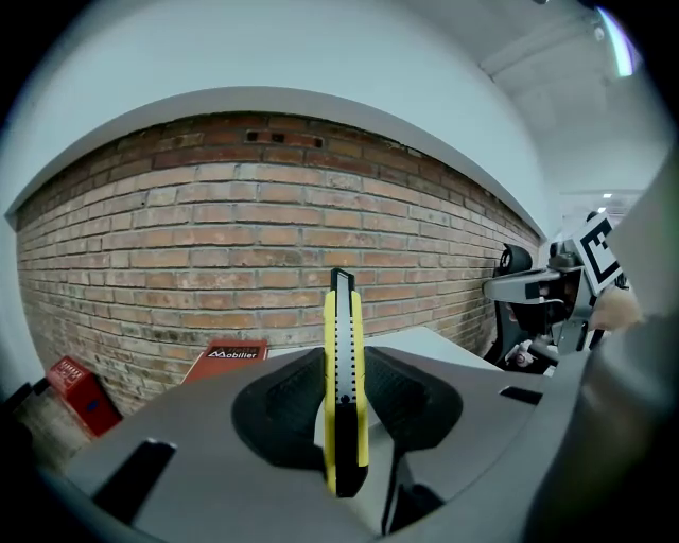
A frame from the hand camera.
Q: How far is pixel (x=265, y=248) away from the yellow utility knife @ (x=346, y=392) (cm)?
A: roughly 39.1 centimetres
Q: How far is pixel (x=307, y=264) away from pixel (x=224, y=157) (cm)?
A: roughly 38.4 centimetres
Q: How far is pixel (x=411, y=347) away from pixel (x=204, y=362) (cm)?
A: roughly 57.9 centimetres
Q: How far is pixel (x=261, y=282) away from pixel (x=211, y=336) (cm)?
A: roughly 22.7 centimetres
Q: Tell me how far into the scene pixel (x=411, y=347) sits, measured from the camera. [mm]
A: roughly 464 millimetres
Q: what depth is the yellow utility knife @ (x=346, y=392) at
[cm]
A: roughly 9.2 centimetres
